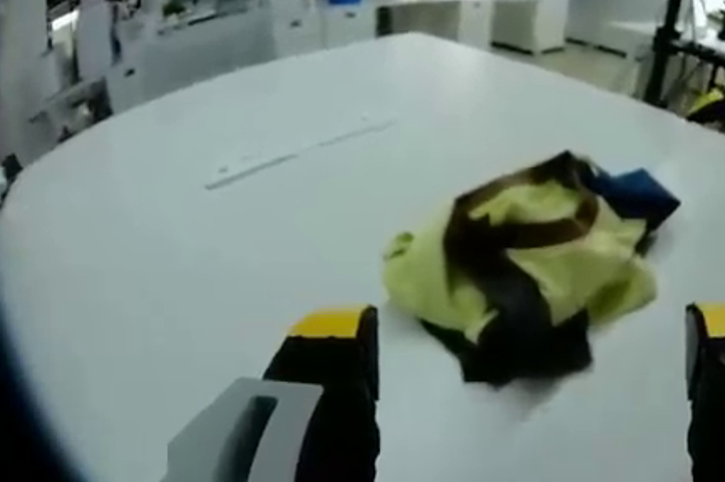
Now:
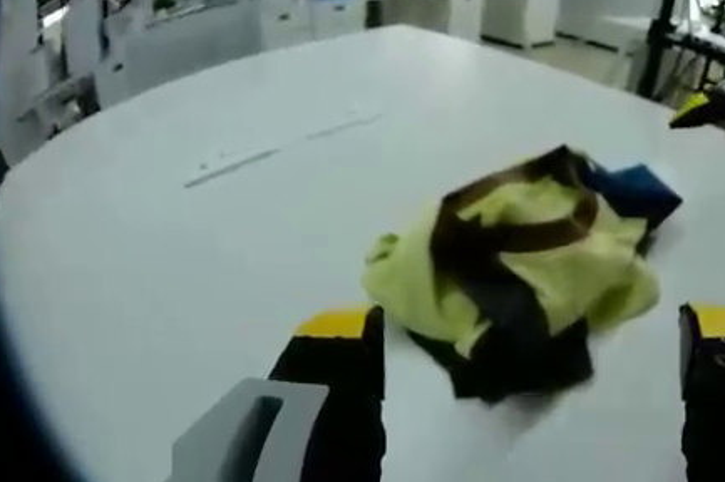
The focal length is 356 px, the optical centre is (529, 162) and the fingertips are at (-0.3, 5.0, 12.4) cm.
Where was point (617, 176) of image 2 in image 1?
[618, 180]
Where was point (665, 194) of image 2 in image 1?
[663, 198]
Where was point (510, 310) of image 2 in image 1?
[515, 301]
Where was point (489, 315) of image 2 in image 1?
[496, 305]
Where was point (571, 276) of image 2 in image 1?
[572, 272]
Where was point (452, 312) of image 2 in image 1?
[463, 302]
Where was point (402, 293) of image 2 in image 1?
[416, 287]
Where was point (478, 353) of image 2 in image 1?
[485, 339]
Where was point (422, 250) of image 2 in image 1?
[436, 247]
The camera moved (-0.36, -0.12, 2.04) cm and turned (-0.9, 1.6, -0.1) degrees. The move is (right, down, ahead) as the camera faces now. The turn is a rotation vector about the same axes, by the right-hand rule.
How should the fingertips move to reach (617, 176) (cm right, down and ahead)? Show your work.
In image 1: (618, 180)
Lens distortion: too large to triangulate
Estimated depth: about 31.6 cm
Right of the camera = (x - centre x) * depth / focal length = (617 - 529) * 31.6 / 356 = 7.8 cm
Down from the camera = (y - centre y) * depth / focal length = (176 - 162) * 31.6 / 356 = 1.2 cm
From the fingertips = (right, down, depth) - fingertips = (7.8, 1.2, 31.6) - (-0.3, 5.0, 12.4) = (8.1, -3.8, 19.2) cm
Would the fingertips close on that exact spot? no
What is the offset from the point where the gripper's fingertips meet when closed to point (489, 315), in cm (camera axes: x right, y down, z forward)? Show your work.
In image 1: (496, 305)
Lens distortion: too large to triangulate
Estimated depth: about 18.4 cm
Right of the camera: about -2.2 cm
Down from the camera: about 8.5 cm
From the fingertips = (right, down, depth) - fingertips = (-2.2, 8.5, 18.4) - (-0.3, 5.0, 12.4) = (-1.9, 3.5, 6.0) cm
Would the fingertips close on that exact spot? no
